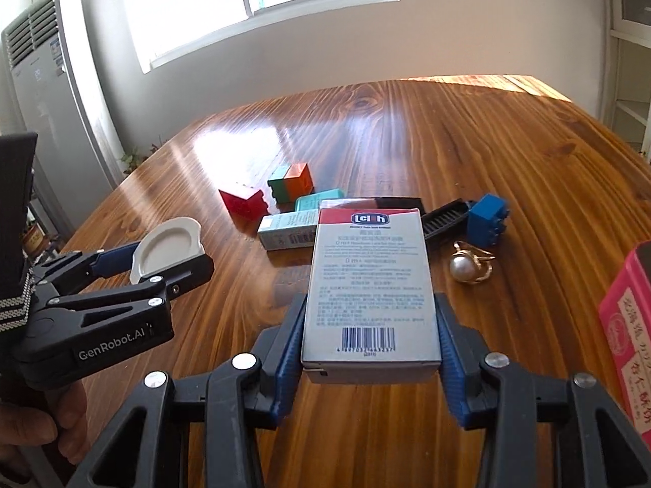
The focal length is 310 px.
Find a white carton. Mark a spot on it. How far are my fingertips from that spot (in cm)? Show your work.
Where the fingertips would meet: at (372, 308), depth: about 12.9 cm
White carton: at (369, 281), depth: about 11.2 cm
Ahead = object depth - fingertip depth = 11.2 - 12.9 = -1.7 cm
Right of the fingertips: about -0.1 cm
Down from the fingertips: about -1.5 cm
Total distance = sqrt(ahead^2 + right^2 + down^2) = sqrt((-1.7)^2 + (-0.1)^2 + (-1.5)^2) = 2.3 cm
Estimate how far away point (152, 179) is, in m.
0.50
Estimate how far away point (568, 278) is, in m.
0.20
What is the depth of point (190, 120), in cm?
137.0
